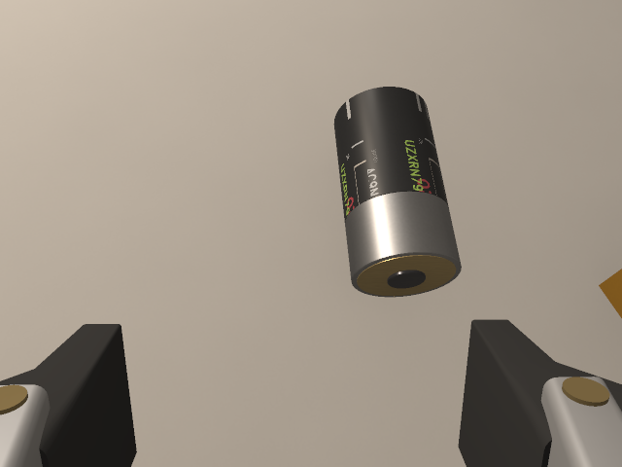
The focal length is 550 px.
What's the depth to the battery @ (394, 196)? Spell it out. sixteen centimetres
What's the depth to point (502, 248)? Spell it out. nineteen centimetres
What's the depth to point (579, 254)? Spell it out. nineteen centimetres
